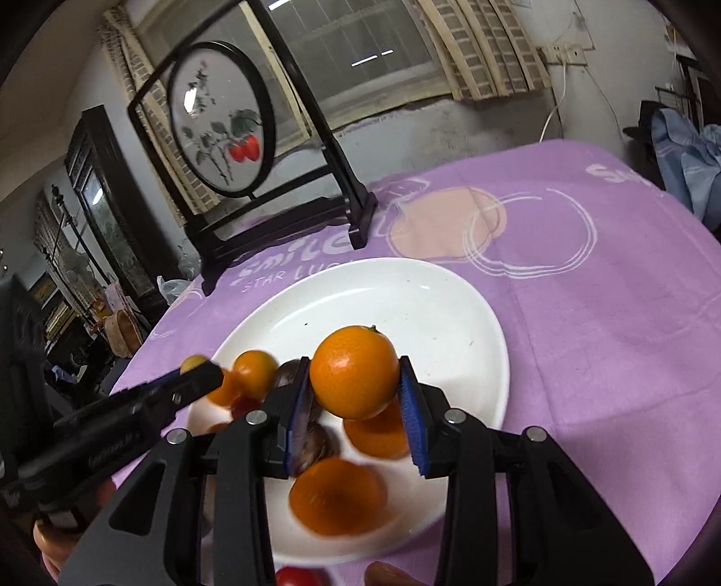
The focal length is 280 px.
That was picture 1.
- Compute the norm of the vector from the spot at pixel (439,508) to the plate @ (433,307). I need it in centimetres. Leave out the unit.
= 15
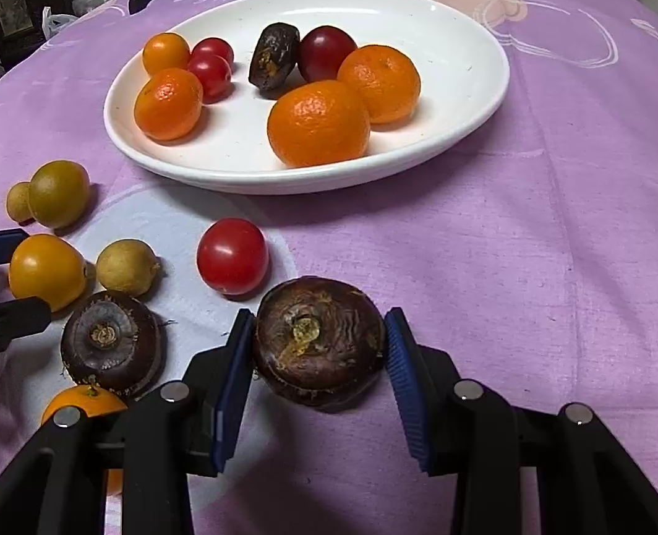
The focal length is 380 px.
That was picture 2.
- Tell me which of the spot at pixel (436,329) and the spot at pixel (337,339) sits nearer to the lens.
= spot at pixel (337,339)
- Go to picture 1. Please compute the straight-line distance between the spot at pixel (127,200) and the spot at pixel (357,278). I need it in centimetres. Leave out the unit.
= 158
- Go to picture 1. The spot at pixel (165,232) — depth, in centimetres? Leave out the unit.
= 134
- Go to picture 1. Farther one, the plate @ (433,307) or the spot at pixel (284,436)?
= plate @ (433,307)
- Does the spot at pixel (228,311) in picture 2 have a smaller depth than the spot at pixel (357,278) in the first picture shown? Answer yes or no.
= Yes
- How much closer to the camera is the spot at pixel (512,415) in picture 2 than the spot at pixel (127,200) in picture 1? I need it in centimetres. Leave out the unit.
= 100
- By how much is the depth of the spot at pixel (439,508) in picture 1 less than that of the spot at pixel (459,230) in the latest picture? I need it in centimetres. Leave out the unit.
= 7
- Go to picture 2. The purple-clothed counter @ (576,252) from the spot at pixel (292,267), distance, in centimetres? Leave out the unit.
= 12
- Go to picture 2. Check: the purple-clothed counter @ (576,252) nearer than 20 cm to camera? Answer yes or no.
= Yes
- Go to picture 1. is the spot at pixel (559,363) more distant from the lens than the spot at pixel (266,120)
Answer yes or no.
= No
